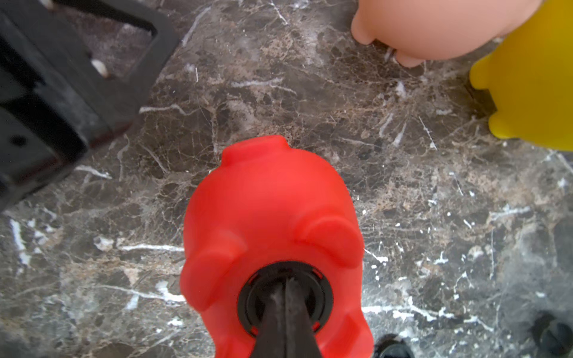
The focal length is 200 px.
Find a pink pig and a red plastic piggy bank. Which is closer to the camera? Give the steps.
Pink pig: pixel (430, 29), depth ≈ 13.6 cm
Red plastic piggy bank: pixel (271, 220), depth ≈ 8.1 cm
Depths: 8.1 < 13.6
Closer: red plastic piggy bank
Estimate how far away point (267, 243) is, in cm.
8.2
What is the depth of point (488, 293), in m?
0.19
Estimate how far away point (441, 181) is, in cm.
19.3
